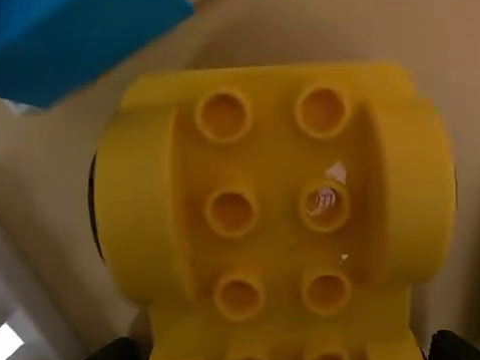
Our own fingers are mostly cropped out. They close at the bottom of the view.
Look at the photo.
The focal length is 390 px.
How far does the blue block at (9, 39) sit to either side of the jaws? 3.6 centimeters to the left.
